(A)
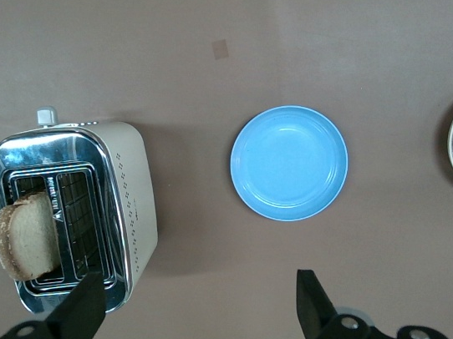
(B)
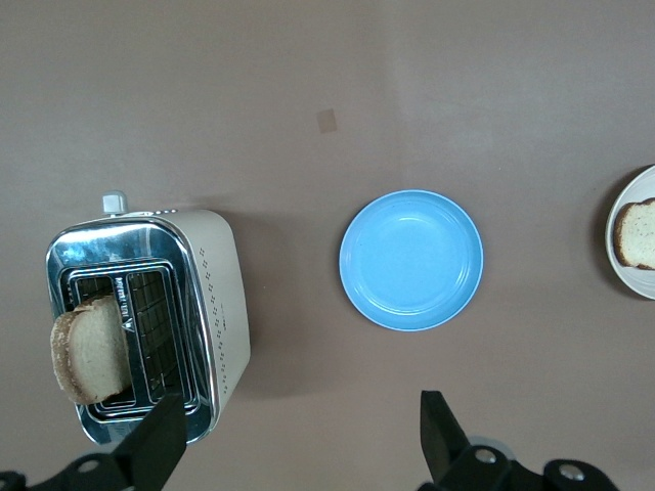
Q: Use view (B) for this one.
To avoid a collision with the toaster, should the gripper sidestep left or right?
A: right
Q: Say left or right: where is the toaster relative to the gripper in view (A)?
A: left
